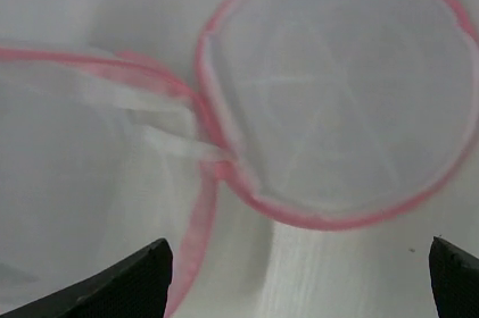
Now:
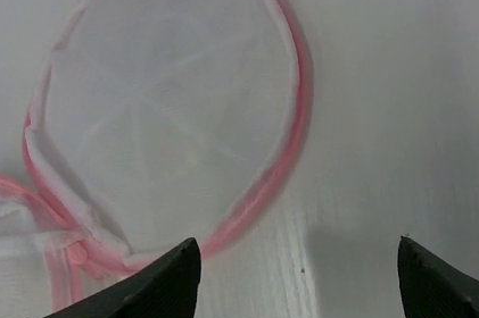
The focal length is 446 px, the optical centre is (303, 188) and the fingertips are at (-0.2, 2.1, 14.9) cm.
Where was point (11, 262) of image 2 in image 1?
[172, 157]
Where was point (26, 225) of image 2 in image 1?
[189, 130]
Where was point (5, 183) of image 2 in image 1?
[179, 80]
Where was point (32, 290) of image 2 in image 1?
[184, 187]
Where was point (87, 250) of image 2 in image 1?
[230, 171]
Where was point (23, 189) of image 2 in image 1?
[189, 88]
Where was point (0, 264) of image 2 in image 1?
[164, 154]
